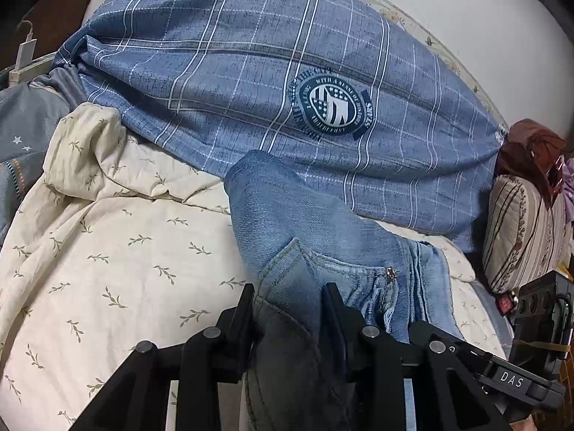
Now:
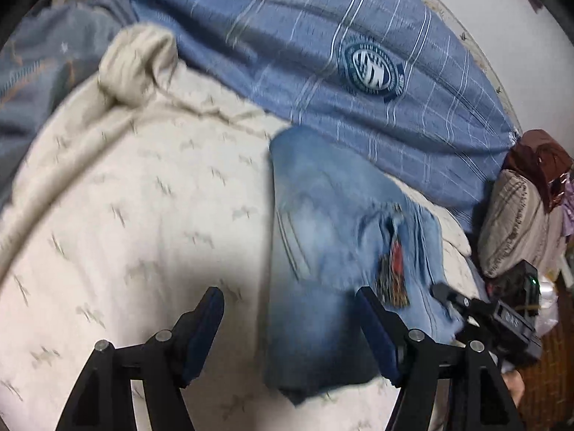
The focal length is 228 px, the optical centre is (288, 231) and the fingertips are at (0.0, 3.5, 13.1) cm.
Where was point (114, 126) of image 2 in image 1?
[65, 229]
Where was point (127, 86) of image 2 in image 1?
[71, 183]
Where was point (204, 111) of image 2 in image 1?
[153, 194]
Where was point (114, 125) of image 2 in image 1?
[64, 228]
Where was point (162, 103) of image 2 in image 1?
[111, 193]
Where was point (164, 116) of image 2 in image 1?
[114, 207]
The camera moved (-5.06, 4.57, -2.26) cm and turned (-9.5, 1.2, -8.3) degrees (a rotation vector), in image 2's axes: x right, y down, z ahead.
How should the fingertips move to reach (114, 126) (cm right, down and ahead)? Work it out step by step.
Match in image 1: (65, 229)
Lens distortion: too large to triangulate
Depth by eye ≈ 15.8 cm
Right of the camera ≈ -17.1 cm
Down from the camera ≈ -10.3 cm
From the fingertips = (right, down, depth) − fingertips = (-17.1, -10.3, 15.8) − (0.0, 3.5, 13.1) = (-17.1, -13.8, 2.7) cm
Between the fingers? no
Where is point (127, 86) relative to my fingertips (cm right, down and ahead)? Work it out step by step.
Match in image 1: (71, 183)
Lens distortion: too large to triangulate
Depth by eye ≈ 16.0 cm
Right of the camera ≈ -17.1 cm
Down from the camera ≈ -15.5 cm
From the fingertips = (right, down, depth) − fingertips = (-17.1, -15.5, 16.0) − (0.0, 3.5, 13.1) = (-17.1, -19.0, 2.9) cm
Between the fingers? no
